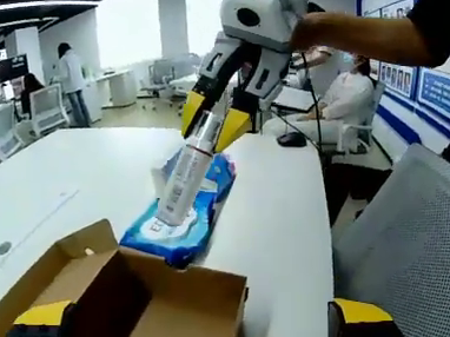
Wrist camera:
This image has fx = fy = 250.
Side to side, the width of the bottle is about 0.030 metres.
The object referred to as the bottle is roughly 0.120 metres long.
